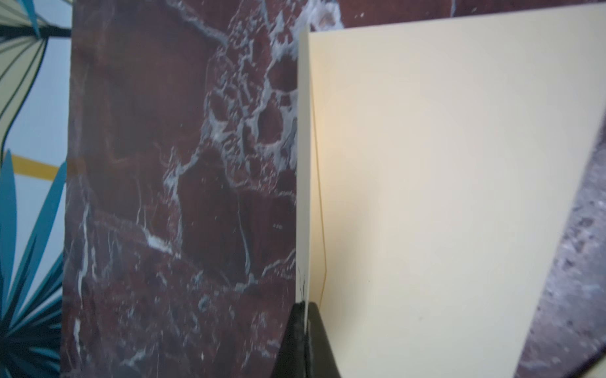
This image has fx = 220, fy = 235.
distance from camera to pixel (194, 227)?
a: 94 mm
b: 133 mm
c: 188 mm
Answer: c
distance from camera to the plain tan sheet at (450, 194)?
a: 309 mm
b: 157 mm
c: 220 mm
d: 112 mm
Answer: d
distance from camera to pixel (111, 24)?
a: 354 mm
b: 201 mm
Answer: b
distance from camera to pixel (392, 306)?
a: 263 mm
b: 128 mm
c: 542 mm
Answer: b
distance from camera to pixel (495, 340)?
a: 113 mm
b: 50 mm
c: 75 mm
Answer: a
